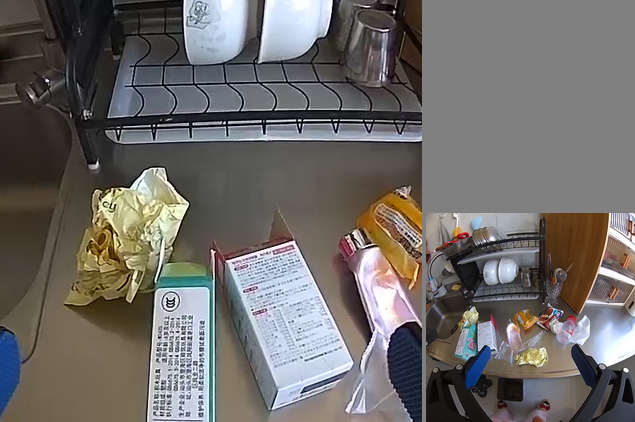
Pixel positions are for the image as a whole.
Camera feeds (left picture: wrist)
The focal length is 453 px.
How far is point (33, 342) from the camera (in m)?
0.363
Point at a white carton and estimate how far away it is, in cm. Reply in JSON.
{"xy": [284, 316], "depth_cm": 31.1}
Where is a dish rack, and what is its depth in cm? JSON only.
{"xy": [268, 123], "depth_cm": 46.2}
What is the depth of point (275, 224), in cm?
41.0
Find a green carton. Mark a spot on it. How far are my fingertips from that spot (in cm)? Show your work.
Where the fingertips would meet: pixel (205, 320), depth ≈ 13.1 cm
Green carton: pixel (182, 361), depth ≈ 27.0 cm
Ahead = object depth − fingertip depth = 27.0 − 13.1 = 13.9 cm
Right of the fingertips ≈ -1.5 cm
Down from the fingertips ≈ 6.4 cm
Distance = √(ahead² + right² + down²) = √(13.9² + (-1.5)² + 6.4²) = 15.4 cm
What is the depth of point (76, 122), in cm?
43.3
